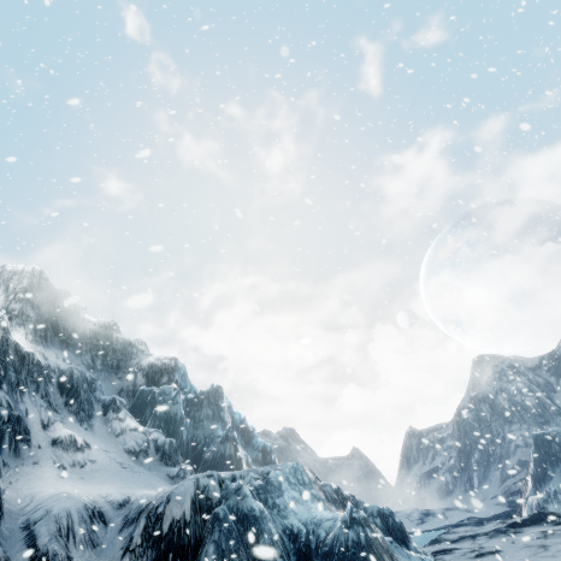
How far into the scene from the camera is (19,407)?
68.9ft

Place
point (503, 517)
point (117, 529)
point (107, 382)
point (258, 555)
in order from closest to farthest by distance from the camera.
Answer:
1. point (258, 555)
2. point (117, 529)
3. point (107, 382)
4. point (503, 517)

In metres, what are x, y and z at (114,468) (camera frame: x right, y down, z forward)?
(-8.87, 10.13, 20.20)

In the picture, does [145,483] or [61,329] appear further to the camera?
[61,329]

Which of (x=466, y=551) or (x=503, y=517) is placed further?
(x=503, y=517)

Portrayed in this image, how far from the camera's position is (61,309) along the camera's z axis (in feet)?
125

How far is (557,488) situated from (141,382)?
3905 cm

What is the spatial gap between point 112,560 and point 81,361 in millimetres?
26437

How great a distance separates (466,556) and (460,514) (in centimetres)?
4234

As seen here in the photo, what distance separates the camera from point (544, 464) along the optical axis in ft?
125

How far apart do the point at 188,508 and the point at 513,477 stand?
71594mm

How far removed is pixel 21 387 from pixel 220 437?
13141mm

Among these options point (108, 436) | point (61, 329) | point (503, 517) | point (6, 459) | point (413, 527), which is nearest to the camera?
point (6, 459)

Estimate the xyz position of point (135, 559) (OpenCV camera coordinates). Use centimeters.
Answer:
(-420, 807, 1080)

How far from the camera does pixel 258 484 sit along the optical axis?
44.8ft

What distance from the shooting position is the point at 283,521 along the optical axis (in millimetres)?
12270

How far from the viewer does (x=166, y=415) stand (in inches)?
1139

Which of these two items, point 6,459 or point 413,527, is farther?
point 413,527

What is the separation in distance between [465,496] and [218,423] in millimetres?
67029

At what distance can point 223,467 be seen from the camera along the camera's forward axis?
83.9 feet

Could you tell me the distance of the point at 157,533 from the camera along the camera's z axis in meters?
11.4

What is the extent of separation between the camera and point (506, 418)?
257 ft

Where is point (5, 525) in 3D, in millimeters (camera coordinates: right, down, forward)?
(-8588, 7676, 11713)
